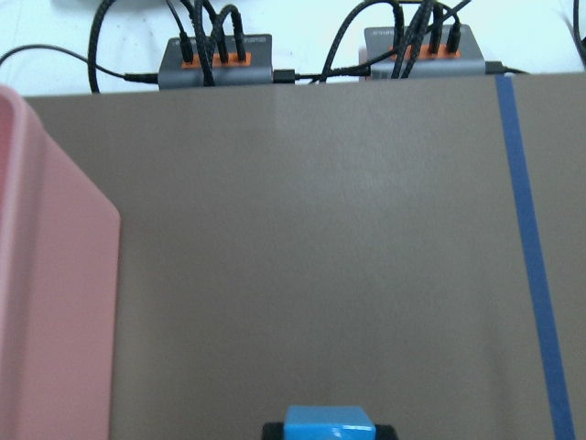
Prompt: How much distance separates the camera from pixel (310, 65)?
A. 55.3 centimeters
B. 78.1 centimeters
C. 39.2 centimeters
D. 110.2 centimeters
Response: C

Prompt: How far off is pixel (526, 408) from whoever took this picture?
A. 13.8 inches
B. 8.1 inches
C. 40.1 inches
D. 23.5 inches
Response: B

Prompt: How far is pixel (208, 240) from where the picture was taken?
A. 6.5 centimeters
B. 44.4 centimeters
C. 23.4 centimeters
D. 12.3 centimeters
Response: C

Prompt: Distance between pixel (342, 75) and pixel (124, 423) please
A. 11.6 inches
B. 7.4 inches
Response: A

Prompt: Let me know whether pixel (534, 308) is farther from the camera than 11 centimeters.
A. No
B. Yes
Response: B

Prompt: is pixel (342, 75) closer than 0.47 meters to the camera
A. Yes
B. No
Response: A

